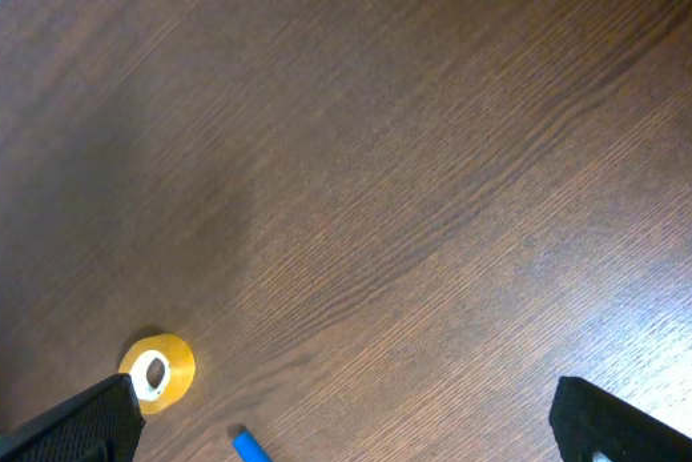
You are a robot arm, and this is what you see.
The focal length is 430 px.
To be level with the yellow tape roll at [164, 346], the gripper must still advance 18.5 centimetres.
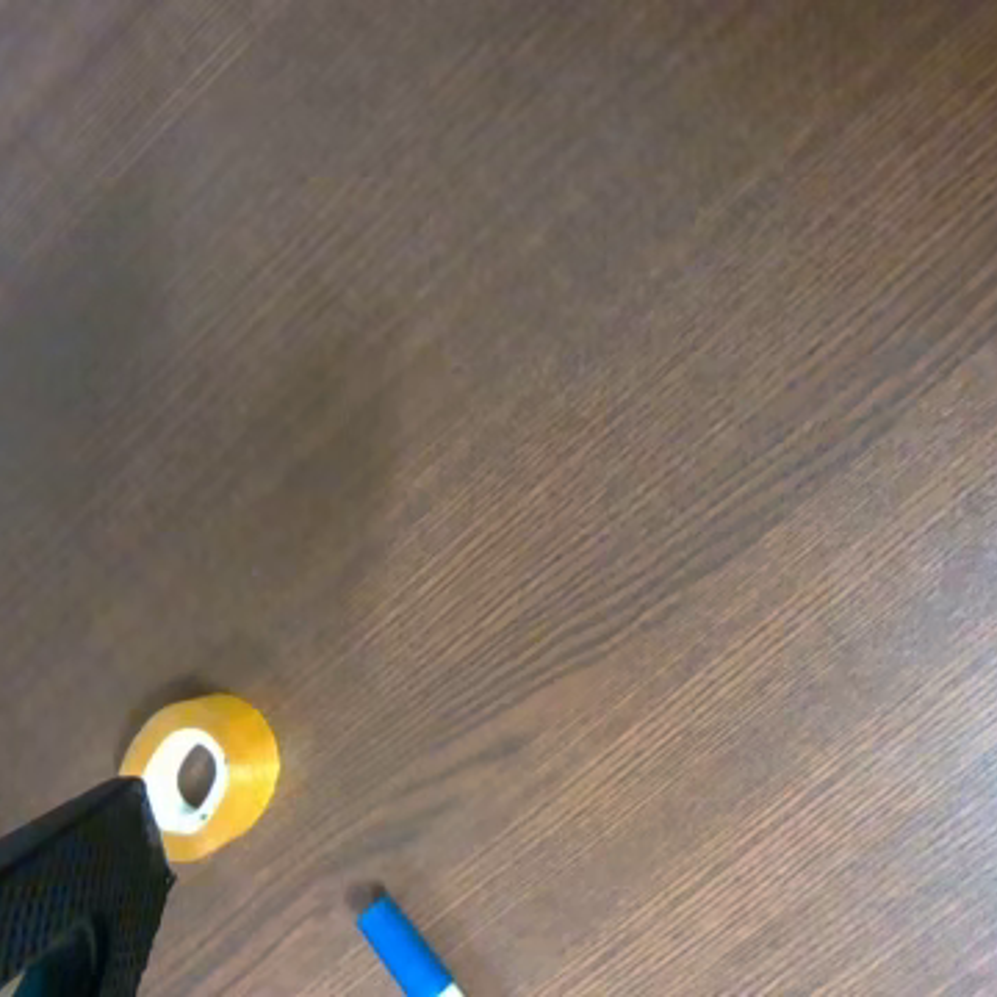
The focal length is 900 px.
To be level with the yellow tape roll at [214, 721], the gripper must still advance 18.5 centimetres.
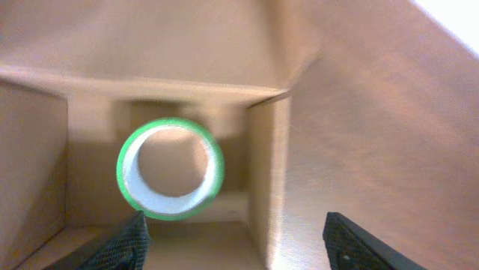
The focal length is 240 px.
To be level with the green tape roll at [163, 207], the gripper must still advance 11.1 centimetres.
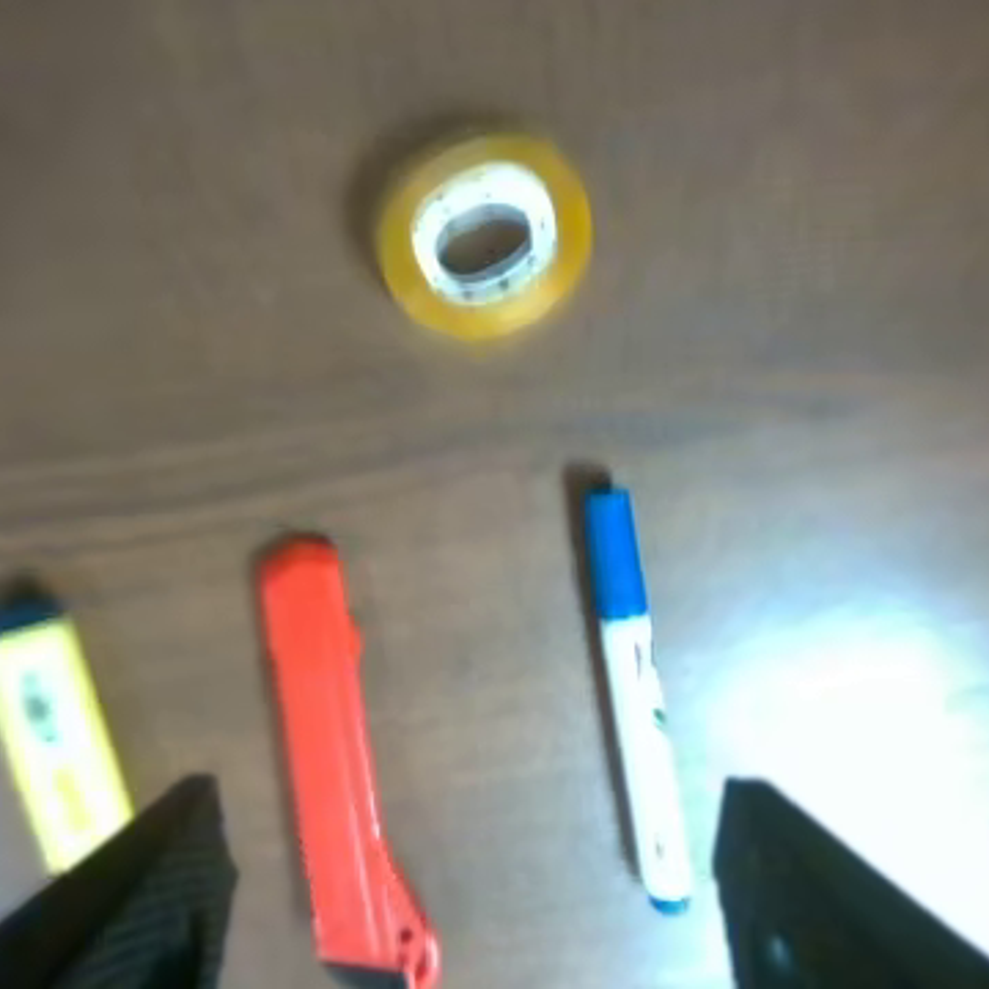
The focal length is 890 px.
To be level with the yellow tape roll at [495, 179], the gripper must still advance 17.6 centimetres.
